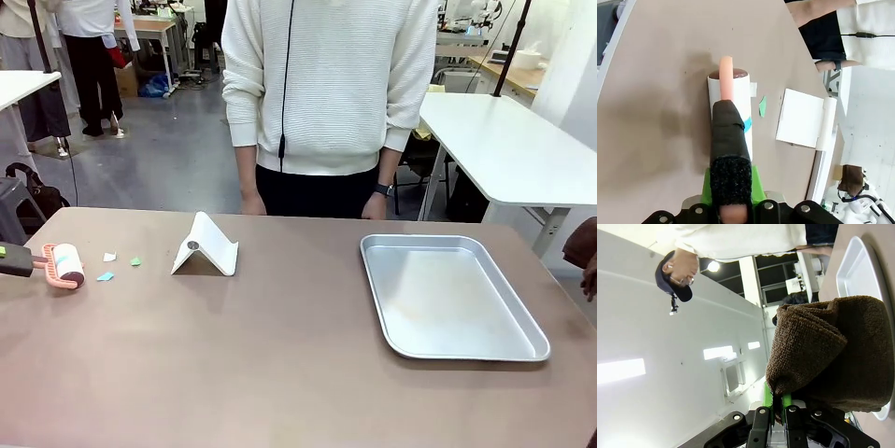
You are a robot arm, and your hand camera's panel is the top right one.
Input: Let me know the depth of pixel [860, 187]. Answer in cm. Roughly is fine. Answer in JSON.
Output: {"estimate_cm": 110}
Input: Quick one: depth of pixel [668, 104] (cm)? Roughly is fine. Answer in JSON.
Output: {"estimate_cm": 21}
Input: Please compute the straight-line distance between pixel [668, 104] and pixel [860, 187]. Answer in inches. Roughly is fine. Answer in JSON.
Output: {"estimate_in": 47}
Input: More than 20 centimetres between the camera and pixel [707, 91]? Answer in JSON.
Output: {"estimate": true}
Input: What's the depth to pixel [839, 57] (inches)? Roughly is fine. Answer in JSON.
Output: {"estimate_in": 29}
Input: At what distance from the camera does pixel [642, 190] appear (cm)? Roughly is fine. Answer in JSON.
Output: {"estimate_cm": 19}
